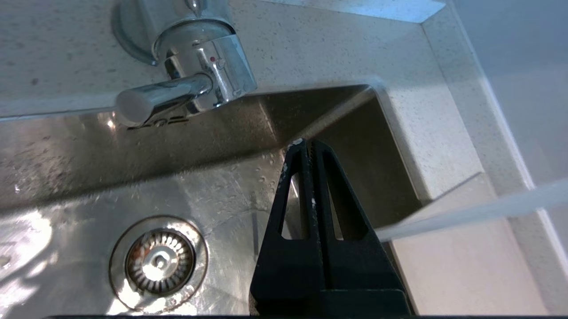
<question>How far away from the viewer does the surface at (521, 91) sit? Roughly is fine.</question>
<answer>around 437 mm</answer>
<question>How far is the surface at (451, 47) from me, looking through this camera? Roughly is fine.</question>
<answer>around 505 mm</answer>
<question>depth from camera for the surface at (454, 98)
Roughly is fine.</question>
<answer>around 500 mm</answer>
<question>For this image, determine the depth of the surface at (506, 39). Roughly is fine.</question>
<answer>around 443 mm</answer>
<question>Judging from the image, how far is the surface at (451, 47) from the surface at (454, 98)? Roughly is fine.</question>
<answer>around 92 mm</answer>
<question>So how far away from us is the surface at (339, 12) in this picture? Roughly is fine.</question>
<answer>around 443 mm</answer>
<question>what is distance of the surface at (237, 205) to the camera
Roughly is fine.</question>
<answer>around 432 mm</answer>
